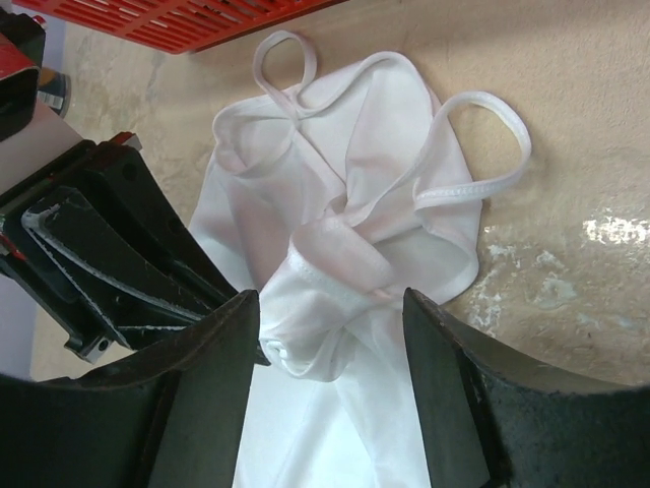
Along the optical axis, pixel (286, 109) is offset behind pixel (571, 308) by 0.110 m.
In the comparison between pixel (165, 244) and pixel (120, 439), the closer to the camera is pixel (120, 439).
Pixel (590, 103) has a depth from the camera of 0.165 m.
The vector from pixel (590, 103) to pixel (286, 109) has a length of 0.181 m.
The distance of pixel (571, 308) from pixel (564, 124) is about 0.079 m.
